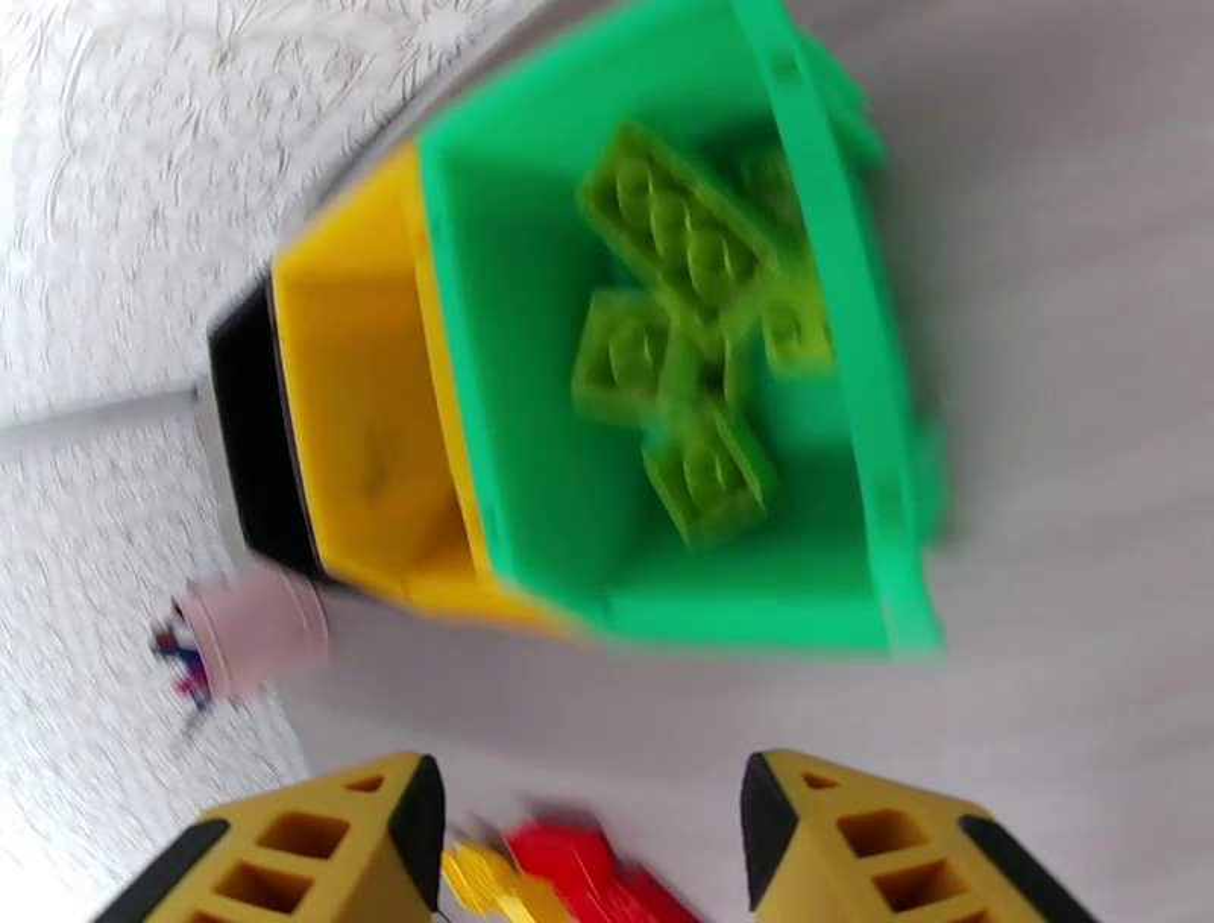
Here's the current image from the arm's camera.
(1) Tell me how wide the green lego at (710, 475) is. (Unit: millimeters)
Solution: 36 millimeters.
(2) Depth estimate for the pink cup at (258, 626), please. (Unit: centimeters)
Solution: 42.3 centimeters.
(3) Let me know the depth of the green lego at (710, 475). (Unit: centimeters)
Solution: 19.6 centimeters.
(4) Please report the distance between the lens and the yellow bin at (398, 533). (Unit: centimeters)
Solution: 28.8 centimeters.
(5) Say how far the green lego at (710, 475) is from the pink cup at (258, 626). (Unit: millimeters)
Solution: 391 millimeters.
